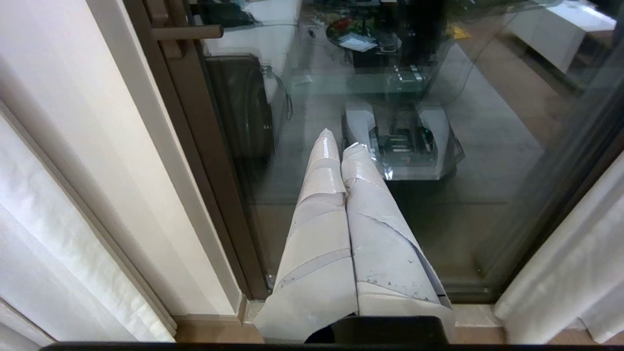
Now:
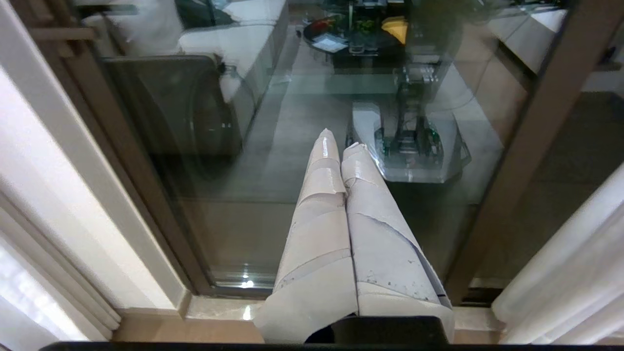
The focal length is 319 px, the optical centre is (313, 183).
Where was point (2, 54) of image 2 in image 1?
[119, 58]
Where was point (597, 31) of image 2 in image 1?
out of view
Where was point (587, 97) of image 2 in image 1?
out of view
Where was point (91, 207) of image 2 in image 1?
[173, 213]
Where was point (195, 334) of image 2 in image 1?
[256, 340]
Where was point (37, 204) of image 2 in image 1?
[118, 211]
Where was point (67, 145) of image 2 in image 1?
[160, 150]
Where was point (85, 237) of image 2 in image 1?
[160, 243]
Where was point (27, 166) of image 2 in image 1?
[118, 173]
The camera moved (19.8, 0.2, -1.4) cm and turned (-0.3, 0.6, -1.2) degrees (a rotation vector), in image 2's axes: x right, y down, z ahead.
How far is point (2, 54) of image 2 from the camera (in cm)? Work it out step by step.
Match in image 1: (119, 58)
Lens distortion: small
Corrected for the turn = (119, 58) rotated by (0.3, -0.6, 1.2) degrees = (117, 51)
Parallax in x = 117 − 2 = 115 px
Pixels from centre = 117 − 313 = -196 px
Depth = (focal length × move right − pixels from centre × move ahead) / parallax = (319 × 19.8 − (-196) × (-1.4)) / 115 = (6316.2 − 274.4) / 115 = 6041.8 / 115 = 52.5 cm
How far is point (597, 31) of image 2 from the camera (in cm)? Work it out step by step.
Match in image 1: out of view, so can't triangulate
Depth by eye ≈ 51.4 cm
